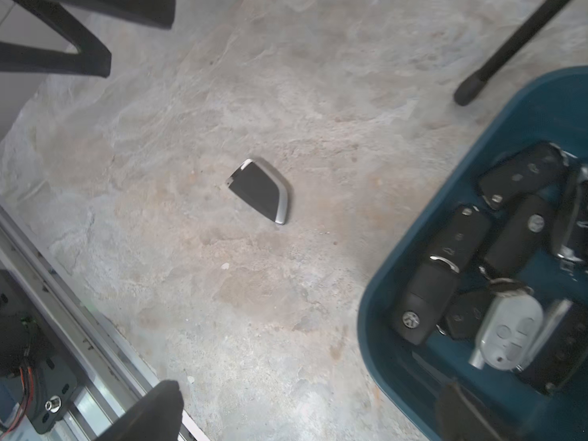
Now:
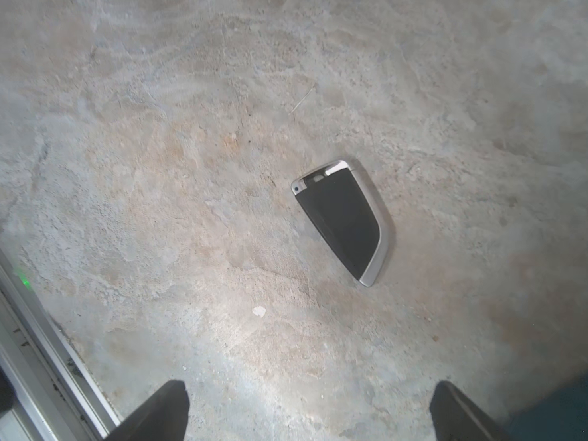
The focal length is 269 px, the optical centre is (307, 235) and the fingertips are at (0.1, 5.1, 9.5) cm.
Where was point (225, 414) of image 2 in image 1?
[217, 342]
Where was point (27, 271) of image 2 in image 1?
[88, 292]
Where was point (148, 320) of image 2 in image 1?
[160, 296]
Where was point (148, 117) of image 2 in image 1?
[145, 179]
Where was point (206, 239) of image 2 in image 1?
[186, 234]
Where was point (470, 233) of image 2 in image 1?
[337, 173]
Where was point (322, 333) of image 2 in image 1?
[266, 265]
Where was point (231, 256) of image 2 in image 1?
[203, 238]
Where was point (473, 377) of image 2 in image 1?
[366, 258]
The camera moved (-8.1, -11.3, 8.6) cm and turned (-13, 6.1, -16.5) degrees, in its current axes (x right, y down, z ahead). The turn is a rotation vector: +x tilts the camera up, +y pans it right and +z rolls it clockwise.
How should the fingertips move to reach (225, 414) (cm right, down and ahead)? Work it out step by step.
Match in image 1: (217, 342)
Lens distortion: small
With the camera's turn undone = (217, 342) rotated by (13, -6.1, 16.5) degrees = (171, 247)
Disparity in y = 247 − 414 = -167 px
Pixels from centre = 247 − 235 = 12 px
Depth = (focal length × move down − pixels from centre × move ahead) ÷ disparity = (269 × (-11.3) − 12 × 8.6) ÷ (-167) = (-3039.7 − 103.2) ÷ (-167) = -3142.9 ÷ (-167) = 18.8 cm
Right of the camera ≈ -5.7 cm
Down from the camera ≈ 11.7 cm
Offset = (right, down, depth) − fingertips = (-5.7, 11.7, 18.8) − (0.1, 5.1, 9.5) = (-5.8, 6.6, 9.3) cm
Is that point where the fingertips would close? no
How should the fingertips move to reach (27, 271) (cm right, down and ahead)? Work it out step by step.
Match in image 1: (88, 292)
Lens distortion: small
With the camera's turn undone = (88, 292) rotated by (13, -6.1, 16.5) degrees = (36, 158)
Disparity in y = 158 − 271 = -113 px
Pixels from centre = 158 − 235 = -77 px
Depth = (focal length × move down − pixels from centre × move ahead) ÷ disparity = (269 × (-11.3) − (-77) × 8.6) ÷ (-113) = (-3039.7 − (-662.2)) ÷ (-113) = -2377.5 ÷ (-113) = 21.0 cm
Right of the camera ≈ -22.0 cm
Down from the camera ≈ 2.6 cm
Offset = (right, down, depth) − fingertips = (-22.0, 2.6, 21.0) − (0.1, 5.1, 9.5) = (-22.1, -2.5, 11.5) cm
Is that point where the fingertips would close? no
